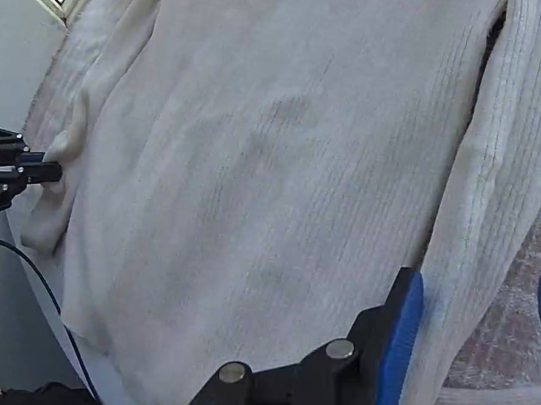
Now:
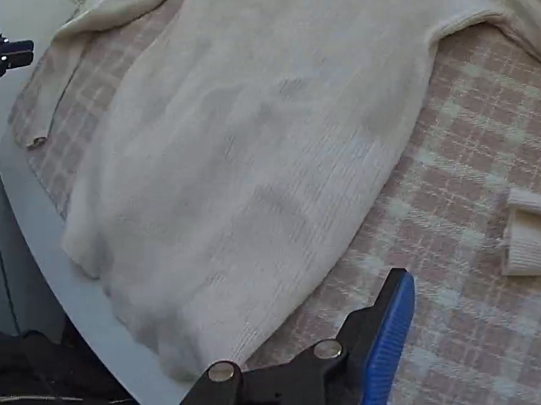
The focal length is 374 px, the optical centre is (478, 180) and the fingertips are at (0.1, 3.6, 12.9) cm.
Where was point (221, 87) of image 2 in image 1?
[205, 115]
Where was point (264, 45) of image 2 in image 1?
[252, 55]
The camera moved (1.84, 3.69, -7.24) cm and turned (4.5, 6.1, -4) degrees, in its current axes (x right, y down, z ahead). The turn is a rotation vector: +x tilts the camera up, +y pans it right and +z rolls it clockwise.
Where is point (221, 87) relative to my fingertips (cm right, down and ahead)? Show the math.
Match in image 1: (205, 115)
Lens distortion: significant, but it mostly cancels in the depth
Corrected for the turn = (205, 115) rotated by (-4.5, -6.1, 4) degrees = (148, 119)
Shift in x = 148 - 221 = -73 px
Pixels from centre = 148 - 478 = -330 px
Depth = (focal length * move right - pixels from centre * move ahead) / shift = (374 * 1.84 - (-330) * (-7.24)) / (-73) = (688.16 - 2389.2) / (-73) = -1701.04 / (-73) = 23.3 cm
Right of the camera ≈ -19.9 cm
Down from the camera ≈ -7.2 cm
Offset = (right, down, depth) - fingertips = (-19.9, -7.2, 23.3) - (0.1, 3.6, 12.9) = (-20.0, -10.8, 10.4) cm
Between the fingers? no
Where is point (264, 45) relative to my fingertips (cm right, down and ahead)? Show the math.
Match in image 1: (252, 55)
Lens distortion: too large to triangulate
Depth by eye ≈ 25.4 cm
Right of the camera ≈ -17.4 cm
Down from the camera ≈ -11.0 cm
Offset = (right, down, depth) - fingertips = (-17.4, -11.0, 25.4) - (0.1, 3.6, 12.9) = (-17.5, -14.6, 12.5) cm
Between the fingers? no
